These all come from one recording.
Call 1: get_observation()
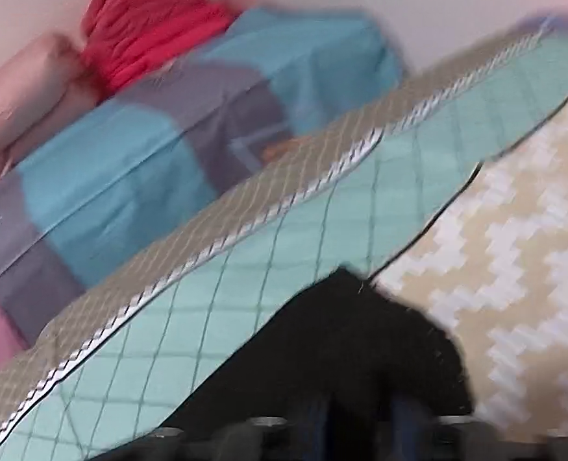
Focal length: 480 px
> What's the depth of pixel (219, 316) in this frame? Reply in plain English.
Measured from the camera, pixel (219, 316) is 23.1 cm away.
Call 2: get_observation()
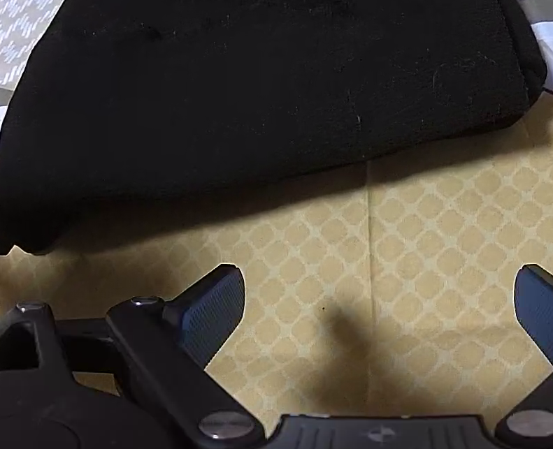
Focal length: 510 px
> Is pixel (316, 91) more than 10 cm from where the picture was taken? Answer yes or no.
Yes.
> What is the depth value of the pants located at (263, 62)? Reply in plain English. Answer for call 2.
Seen from the camera, the pants located at (263, 62) lies at a depth of 22.2 cm.
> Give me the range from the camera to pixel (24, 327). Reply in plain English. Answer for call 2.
The camera sees pixel (24, 327) at a depth of 8.8 cm.
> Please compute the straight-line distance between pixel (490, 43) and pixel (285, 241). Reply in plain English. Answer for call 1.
distance from pixel (490, 43) to pixel (285, 241) is roughly 26.6 cm
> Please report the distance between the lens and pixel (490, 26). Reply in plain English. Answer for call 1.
The distance from the camera to pixel (490, 26) is 60.2 cm.
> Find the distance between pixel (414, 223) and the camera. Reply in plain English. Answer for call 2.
Pixel (414, 223) is at a depth of 20.8 cm.
